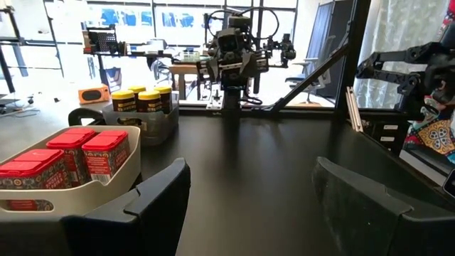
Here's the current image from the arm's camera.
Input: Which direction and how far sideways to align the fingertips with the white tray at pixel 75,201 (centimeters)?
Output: left: 18.7
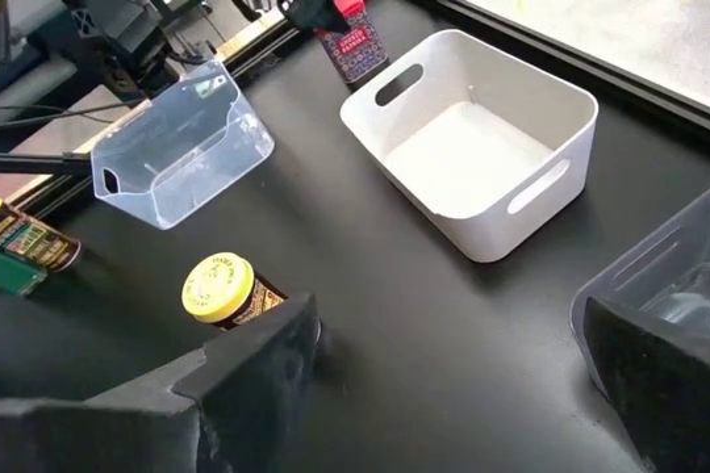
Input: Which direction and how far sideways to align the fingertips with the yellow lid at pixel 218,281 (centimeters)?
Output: left: 14.5
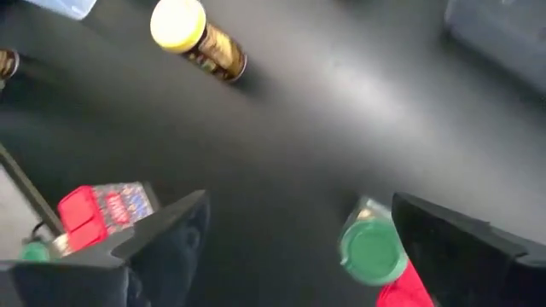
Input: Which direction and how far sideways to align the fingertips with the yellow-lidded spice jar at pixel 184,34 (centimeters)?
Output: left: 9.3
